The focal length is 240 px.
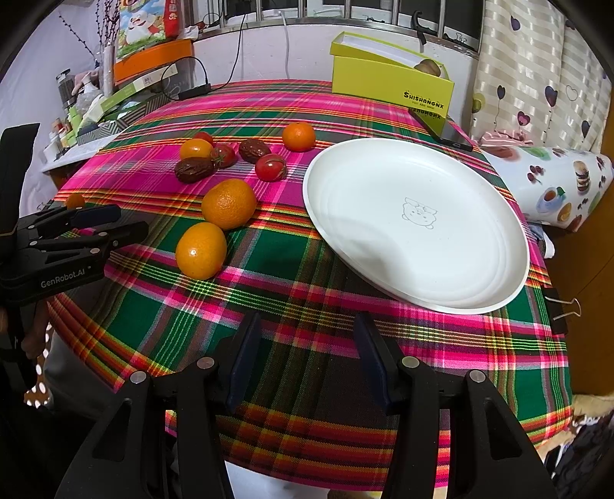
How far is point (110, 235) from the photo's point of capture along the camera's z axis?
126mm

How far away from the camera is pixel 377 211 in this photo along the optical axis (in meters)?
0.175

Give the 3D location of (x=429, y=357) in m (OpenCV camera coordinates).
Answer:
(0.069, 0.056, 0.110)

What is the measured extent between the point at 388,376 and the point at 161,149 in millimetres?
375

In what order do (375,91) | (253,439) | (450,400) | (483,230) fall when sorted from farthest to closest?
(375,91)
(483,230)
(253,439)
(450,400)

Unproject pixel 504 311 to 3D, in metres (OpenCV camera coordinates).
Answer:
(0.144, 0.039, 0.123)

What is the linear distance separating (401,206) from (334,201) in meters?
0.057

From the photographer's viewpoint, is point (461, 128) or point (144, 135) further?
point (461, 128)

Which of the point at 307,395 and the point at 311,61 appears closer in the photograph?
the point at 307,395

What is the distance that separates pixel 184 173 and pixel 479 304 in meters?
0.266

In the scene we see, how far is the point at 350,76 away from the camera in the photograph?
15.67 inches

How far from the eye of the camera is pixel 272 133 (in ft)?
0.917

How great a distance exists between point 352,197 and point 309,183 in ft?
0.135

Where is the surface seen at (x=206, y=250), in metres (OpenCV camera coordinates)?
(-0.057, -0.004, 0.127)

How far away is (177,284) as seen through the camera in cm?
14.1

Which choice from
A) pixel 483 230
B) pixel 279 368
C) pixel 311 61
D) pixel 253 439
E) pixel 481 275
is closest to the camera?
pixel 253 439

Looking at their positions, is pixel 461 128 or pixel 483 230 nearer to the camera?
pixel 483 230

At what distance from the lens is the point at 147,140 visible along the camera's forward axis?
12.24 inches

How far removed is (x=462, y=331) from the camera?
0.386ft

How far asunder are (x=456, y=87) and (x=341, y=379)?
2.679 feet

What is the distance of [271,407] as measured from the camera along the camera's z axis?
9.6 centimetres

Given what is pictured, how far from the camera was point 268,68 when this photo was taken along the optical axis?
0.583 meters

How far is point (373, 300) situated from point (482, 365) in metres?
0.084
